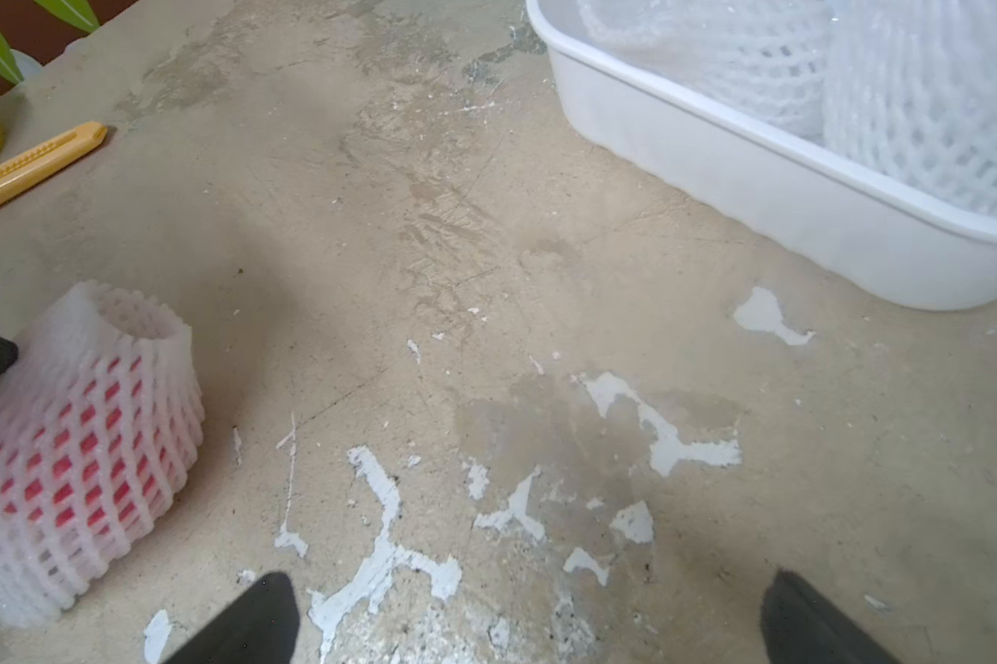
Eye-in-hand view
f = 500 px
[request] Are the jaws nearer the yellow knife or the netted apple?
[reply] the netted apple
